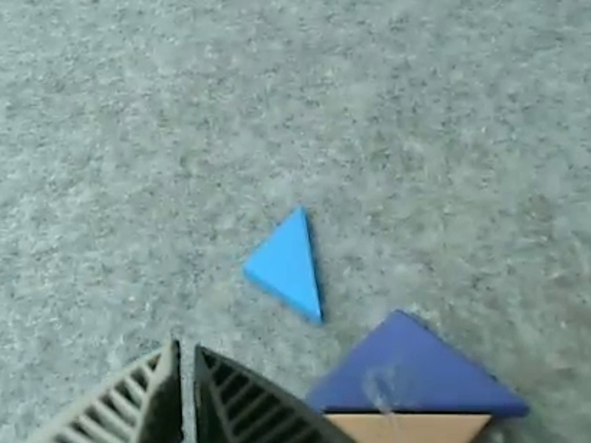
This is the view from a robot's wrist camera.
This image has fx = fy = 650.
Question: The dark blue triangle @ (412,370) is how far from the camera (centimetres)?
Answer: The camera is 19.2 cm from the dark blue triangle @ (412,370).

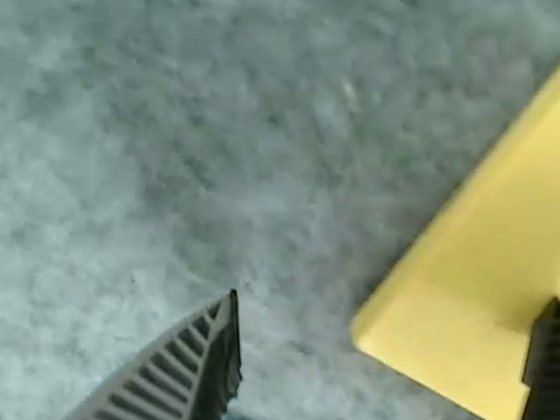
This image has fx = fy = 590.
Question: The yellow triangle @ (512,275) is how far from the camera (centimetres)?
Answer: The camera is 12.9 cm from the yellow triangle @ (512,275).

